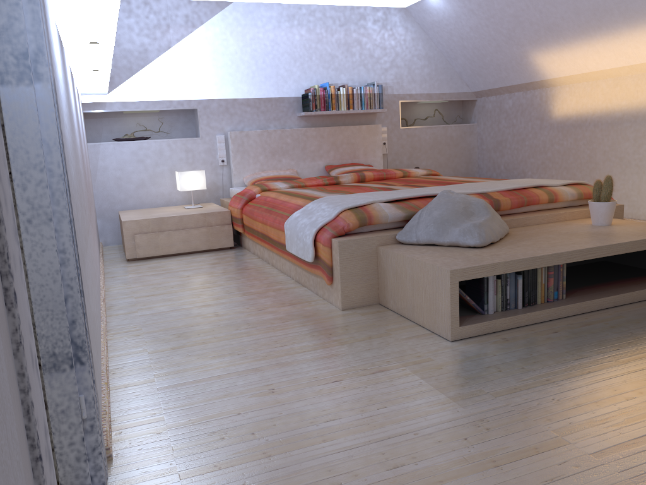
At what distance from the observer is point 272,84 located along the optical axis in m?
5.59

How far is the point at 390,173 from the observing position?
4977 millimetres

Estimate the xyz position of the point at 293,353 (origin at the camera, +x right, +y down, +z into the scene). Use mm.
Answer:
(-122, 454, 2282)

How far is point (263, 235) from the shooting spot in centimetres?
395

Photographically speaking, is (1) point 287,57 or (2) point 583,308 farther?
(1) point 287,57

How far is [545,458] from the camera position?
4.79ft

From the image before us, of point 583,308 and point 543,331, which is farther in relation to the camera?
point 583,308

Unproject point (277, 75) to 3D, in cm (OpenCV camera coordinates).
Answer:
(-46, -167, 559)

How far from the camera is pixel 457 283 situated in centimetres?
228

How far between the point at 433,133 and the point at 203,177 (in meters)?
2.78

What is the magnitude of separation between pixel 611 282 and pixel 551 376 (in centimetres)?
116

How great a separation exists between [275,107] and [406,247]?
3291mm

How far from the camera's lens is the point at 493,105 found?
624cm

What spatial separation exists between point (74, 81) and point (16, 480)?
11.7ft

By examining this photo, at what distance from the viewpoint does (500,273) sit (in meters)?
2.36

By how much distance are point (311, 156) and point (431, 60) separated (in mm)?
1800

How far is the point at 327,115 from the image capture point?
584 centimetres

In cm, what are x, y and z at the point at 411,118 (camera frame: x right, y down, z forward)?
(103, -145, 655)

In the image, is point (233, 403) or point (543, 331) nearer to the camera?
point (233, 403)

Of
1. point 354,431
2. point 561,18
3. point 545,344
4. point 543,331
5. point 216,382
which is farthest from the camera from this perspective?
point 561,18

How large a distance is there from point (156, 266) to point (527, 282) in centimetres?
273

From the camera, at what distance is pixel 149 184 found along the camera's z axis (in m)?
5.29

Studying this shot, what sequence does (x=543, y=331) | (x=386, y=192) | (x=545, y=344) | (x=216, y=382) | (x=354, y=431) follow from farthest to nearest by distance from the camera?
1. (x=386, y=192)
2. (x=543, y=331)
3. (x=545, y=344)
4. (x=216, y=382)
5. (x=354, y=431)
